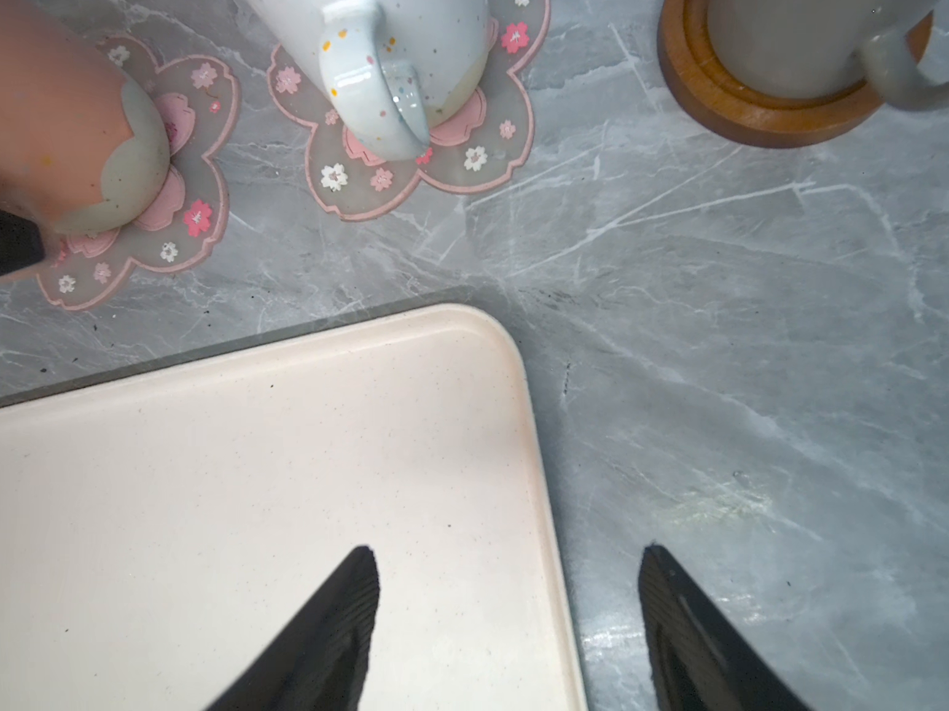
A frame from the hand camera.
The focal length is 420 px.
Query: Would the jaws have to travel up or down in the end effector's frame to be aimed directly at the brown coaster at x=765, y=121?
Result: The gripper should go up.
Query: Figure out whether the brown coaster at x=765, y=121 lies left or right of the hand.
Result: The answer is right.
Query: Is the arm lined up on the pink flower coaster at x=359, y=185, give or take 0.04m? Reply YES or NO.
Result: NO.
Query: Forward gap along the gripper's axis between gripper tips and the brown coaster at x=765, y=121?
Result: 5.3in in the pointing direction.
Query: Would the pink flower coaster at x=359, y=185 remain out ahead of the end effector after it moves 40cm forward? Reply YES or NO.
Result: NO.
